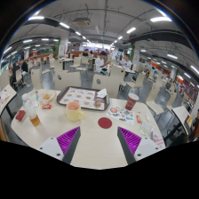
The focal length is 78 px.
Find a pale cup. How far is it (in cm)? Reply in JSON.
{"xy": [74, 111], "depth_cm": 40.2}
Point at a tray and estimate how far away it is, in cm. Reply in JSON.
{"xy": [82, 98], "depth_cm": 64.4}
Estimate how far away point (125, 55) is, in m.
2.371
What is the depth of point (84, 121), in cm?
46.1
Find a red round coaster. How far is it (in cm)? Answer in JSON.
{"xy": [105, 123], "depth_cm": 47.3}
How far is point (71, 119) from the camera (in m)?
0.431
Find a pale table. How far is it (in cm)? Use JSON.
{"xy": [93, 147], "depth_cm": 33.2}
